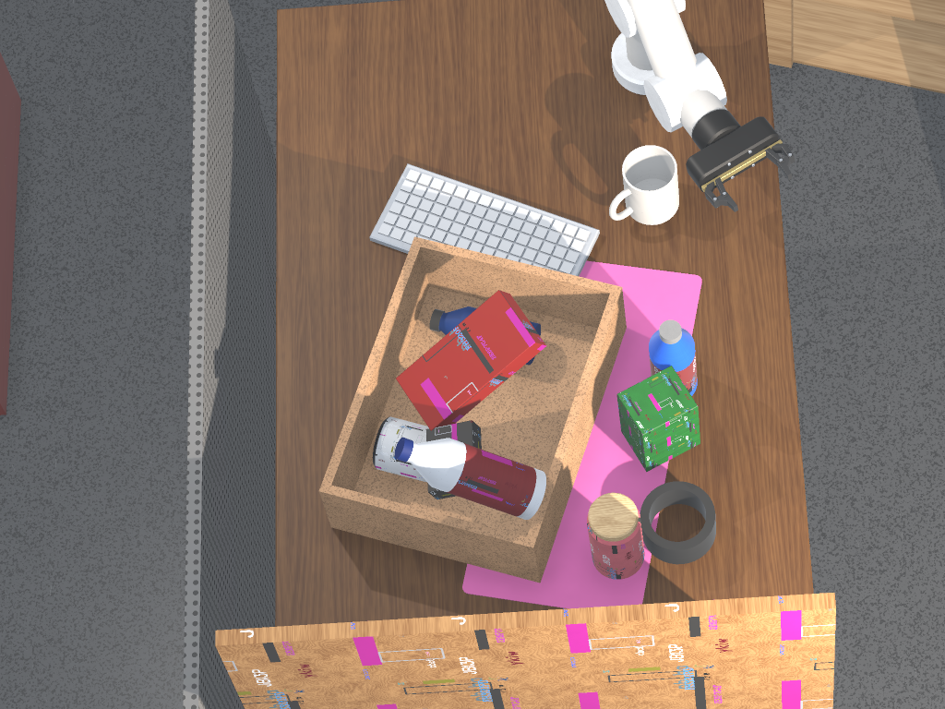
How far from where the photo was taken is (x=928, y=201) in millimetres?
5326

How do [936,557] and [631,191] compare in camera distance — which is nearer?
[631,191]

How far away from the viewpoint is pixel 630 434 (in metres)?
4.092

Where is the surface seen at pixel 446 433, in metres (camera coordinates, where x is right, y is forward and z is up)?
(-0.035, 4.049, -0.106)

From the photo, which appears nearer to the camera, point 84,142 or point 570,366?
point 570,366

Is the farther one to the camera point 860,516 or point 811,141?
point 811,141

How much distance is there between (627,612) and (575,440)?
495 mm

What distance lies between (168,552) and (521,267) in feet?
4.130

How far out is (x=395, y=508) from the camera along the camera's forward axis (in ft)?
13.120

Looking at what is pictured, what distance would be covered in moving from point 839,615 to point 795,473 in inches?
37.33

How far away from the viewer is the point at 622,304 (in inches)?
163.33

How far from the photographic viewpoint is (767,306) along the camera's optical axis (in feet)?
13.836

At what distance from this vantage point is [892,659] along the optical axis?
16.238 feet

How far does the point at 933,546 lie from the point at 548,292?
3.801 ft

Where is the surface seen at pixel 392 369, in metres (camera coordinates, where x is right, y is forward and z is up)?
(-0.111, 4.190, -0.021)

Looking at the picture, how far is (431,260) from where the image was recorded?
13.785ft

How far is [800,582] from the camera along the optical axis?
402.8 cm
